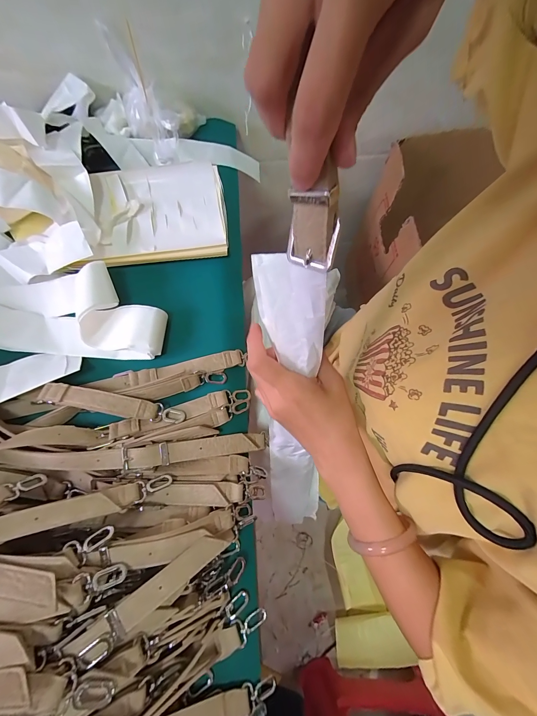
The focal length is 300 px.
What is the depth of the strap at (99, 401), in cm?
37.5
